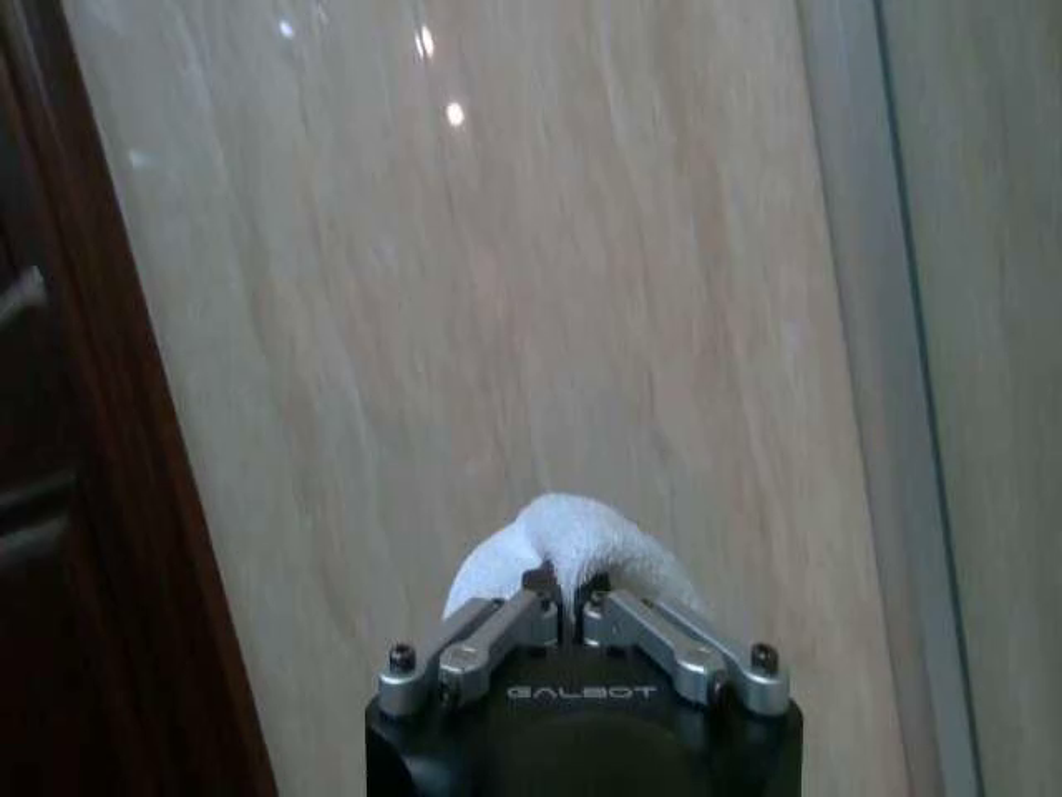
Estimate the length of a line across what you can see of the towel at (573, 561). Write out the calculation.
Real size ~ 4.0 cm
Endpoints: (573, 495), (574, 610)
Size in pixels = sqrt((574 - 573)**2 + (610 - 495)**2) = 115 px
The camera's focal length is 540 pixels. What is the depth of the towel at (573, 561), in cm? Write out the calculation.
Distance from the camera = focal length * real size / size in pixels = 540 * 4.0 / 115 = 18.8 cm
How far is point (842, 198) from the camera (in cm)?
33.8
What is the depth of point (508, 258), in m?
0.373
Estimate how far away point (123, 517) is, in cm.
38.8
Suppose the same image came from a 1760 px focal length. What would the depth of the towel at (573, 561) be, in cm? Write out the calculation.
Distance from the camera = focal length * real size / size in pixels = 1760 * 4.0 / 115 = 61.2 cm
